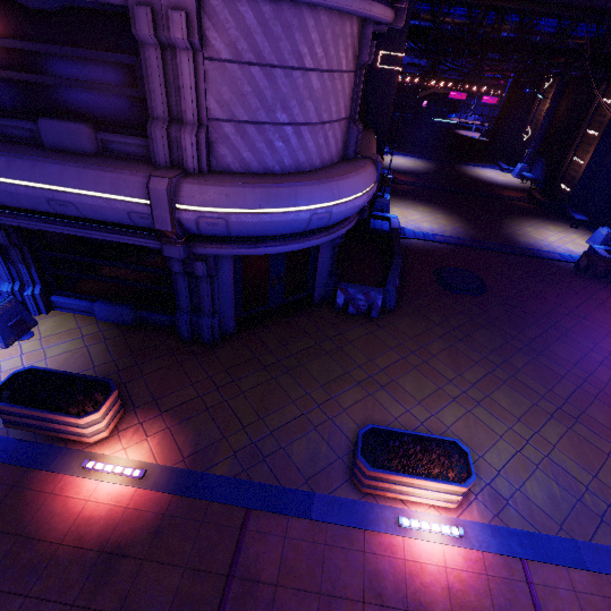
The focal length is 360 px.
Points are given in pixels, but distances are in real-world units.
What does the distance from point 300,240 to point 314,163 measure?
1812 mm

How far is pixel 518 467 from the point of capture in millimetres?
7860

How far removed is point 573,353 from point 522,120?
102 ft

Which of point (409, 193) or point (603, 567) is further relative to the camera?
point (409, 193)

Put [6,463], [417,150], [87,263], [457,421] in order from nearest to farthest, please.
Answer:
[6,463] → [457,421] → [87,263] → [417,150]

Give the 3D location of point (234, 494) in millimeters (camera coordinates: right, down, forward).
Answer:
(-1328, 3559, 7001)

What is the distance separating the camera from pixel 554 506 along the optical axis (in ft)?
23.7

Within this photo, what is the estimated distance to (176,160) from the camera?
7.46 meters

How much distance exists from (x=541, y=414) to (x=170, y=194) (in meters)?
10.1

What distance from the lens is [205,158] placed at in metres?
7.33

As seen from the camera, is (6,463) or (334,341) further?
(334,341)

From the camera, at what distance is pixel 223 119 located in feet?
23.4

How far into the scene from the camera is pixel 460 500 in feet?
22.9

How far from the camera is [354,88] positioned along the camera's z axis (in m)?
8.61

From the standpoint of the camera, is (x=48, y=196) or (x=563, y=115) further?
(x=563, y=115)

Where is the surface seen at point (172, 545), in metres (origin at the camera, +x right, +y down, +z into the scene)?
(-2.21, 4.02, 6.29)

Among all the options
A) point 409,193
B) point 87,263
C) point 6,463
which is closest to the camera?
point 6,463

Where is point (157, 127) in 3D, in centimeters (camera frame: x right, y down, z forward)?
(-285, -344, 706)

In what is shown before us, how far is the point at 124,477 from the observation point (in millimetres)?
7128

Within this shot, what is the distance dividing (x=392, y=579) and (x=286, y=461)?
8.99ft

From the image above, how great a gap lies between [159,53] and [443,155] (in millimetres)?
31755

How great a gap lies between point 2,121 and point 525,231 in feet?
70.9

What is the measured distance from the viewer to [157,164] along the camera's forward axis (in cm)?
748
